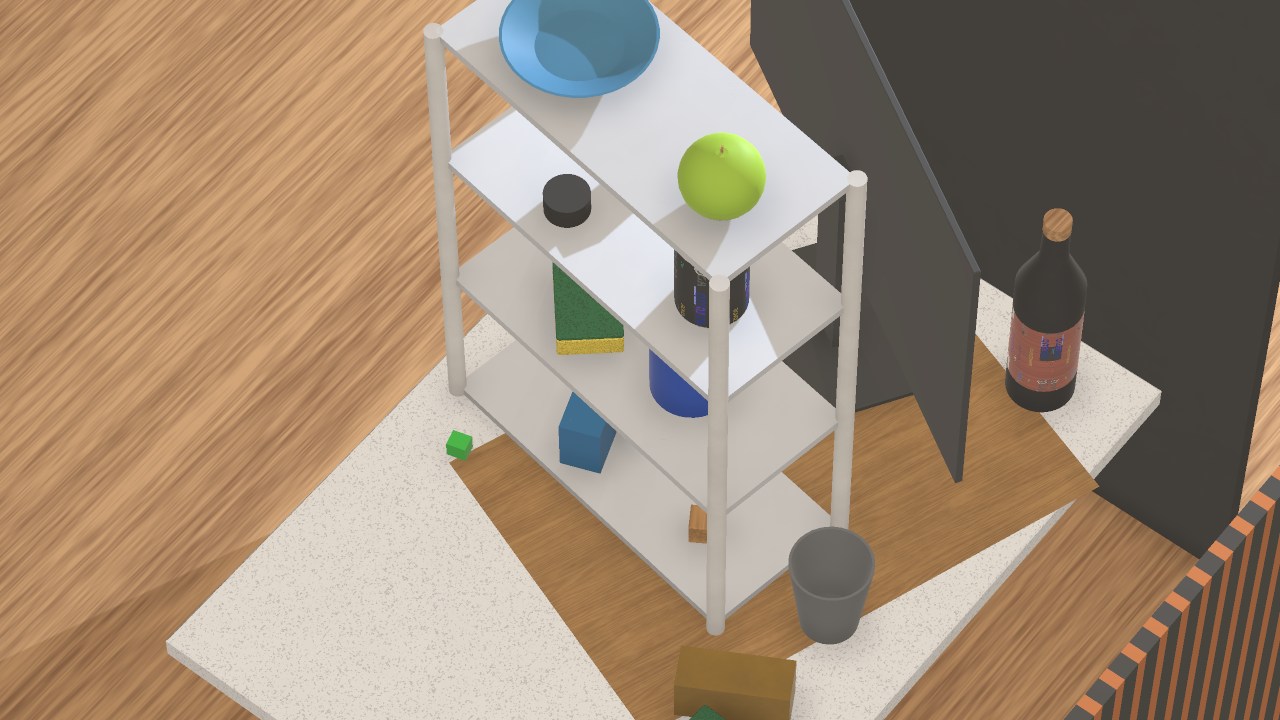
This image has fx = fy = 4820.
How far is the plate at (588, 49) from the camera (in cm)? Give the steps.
True size ≈ 15.1 cm
Edges: (501, 49), (657, 49)
Size in pixels = 657 - 501 = 156 px
Depth = focal length · true size / size in pixels = 4820 · 15.1 / 156 = 466.6 cm
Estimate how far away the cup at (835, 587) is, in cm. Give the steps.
True size ≈ 12.3 cm
Edges: (824, 527), (846, 639)
Size in pixels = √((846 - 824)² + (639 - 527)²) = 114 px
Depth = focal length · true size / size in pixels = 4820 · 12.3 / 114 = 520.1 cm
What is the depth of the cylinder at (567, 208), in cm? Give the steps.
True size ≈ 5.4 cm
Edges: (567, 174), (567, 227)
Size in pixels = 227 - 174 = 53 px
Depth = focal length · true size / size in pixels = 4820 · 5.4 / 53 = 491.1 cm
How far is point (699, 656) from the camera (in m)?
4.948
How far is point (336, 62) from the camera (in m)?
6.241
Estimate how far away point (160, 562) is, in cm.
581.5
